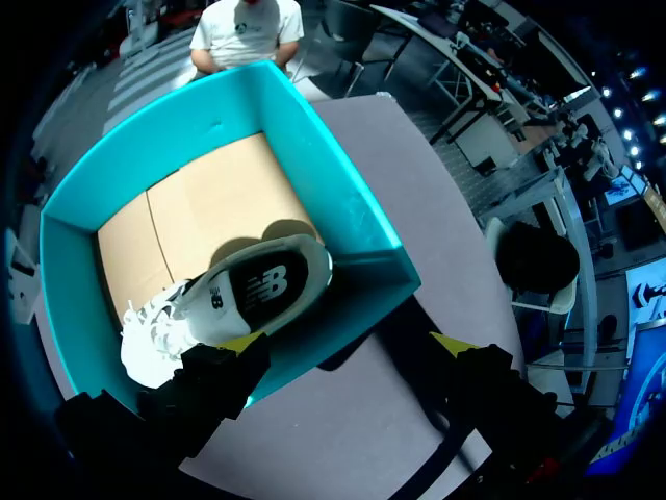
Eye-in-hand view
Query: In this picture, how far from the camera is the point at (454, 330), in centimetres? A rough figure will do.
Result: roughly 34 centimetres
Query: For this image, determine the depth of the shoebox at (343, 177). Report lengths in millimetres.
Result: roughly 177 millimetres
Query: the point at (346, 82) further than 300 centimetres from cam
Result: no
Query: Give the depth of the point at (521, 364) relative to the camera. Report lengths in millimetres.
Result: roughly 404 millimetres
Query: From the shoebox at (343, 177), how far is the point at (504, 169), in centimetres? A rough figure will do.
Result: roughly 273 centimetres
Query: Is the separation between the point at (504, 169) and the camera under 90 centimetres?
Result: no
